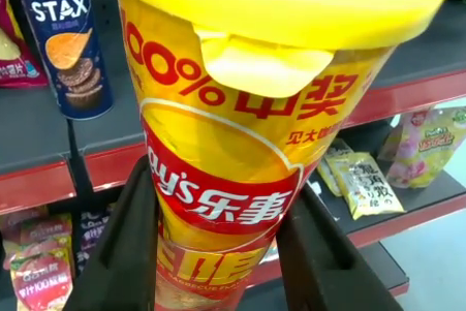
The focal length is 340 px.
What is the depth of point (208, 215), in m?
0.082
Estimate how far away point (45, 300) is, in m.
0.649
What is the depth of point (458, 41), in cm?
49.8
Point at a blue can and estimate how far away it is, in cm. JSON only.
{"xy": [57, 7], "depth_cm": 30.4}
